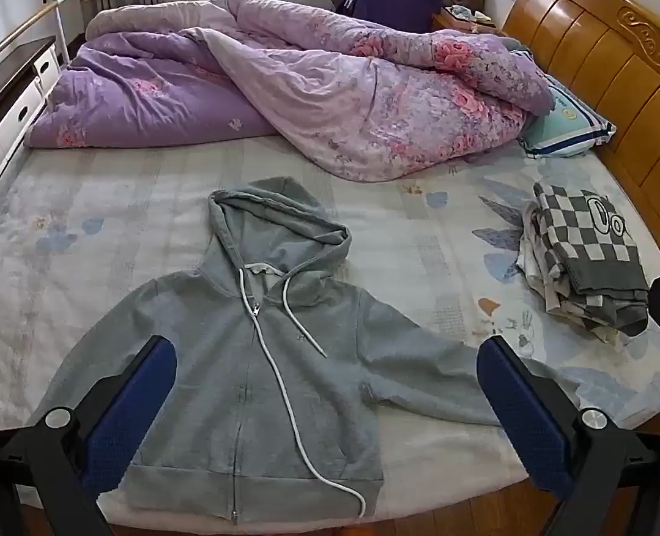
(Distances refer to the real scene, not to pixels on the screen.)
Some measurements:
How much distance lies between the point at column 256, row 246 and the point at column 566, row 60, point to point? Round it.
57 inches
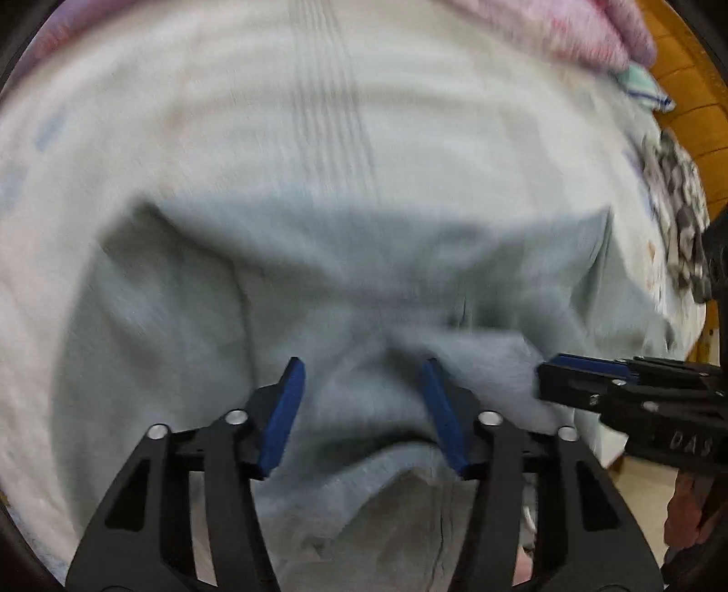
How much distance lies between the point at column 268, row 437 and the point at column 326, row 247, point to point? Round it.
4 inches
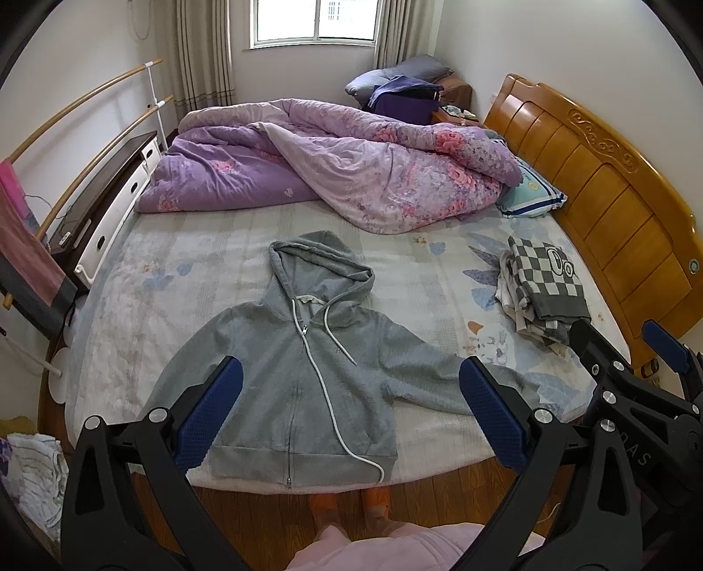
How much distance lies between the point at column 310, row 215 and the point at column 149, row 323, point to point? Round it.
25 inches
